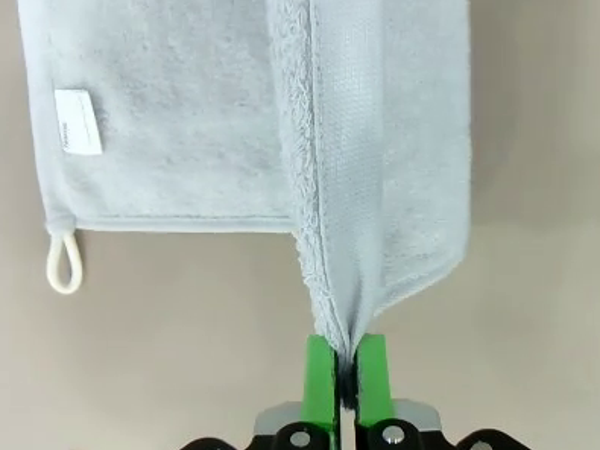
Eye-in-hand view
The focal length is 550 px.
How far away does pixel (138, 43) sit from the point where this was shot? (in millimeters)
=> Somewhere near 229 mm.
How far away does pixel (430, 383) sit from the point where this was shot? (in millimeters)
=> Somewhere near 273 mm.
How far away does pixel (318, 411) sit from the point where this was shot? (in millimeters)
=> Somewhere near 115 mm.
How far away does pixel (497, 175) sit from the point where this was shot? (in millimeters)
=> Somewhere near 226 mm.
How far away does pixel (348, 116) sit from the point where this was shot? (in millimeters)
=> Somewhere near 137 mm.
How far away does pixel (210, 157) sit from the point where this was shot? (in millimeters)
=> Somewhere near 244 mm.
